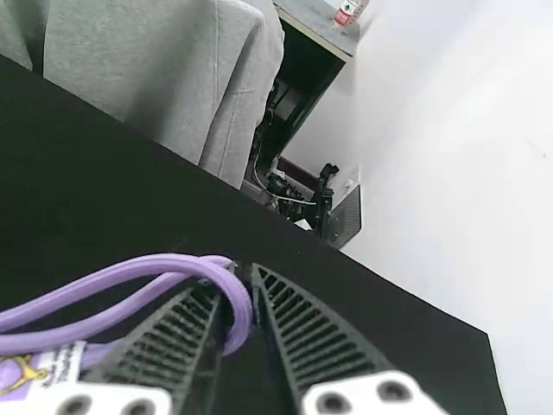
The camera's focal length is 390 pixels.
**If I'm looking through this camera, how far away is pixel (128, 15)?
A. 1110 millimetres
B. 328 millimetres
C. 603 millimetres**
C

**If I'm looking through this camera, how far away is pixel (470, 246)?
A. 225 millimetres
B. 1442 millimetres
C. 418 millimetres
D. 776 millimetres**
D

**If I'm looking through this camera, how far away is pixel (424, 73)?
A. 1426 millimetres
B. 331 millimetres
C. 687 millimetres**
A

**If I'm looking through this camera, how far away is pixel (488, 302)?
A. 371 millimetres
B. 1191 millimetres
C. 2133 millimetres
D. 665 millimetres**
D

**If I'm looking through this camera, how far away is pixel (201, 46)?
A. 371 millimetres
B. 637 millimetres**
B

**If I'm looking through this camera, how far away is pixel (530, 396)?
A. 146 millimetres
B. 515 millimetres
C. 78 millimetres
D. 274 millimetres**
B

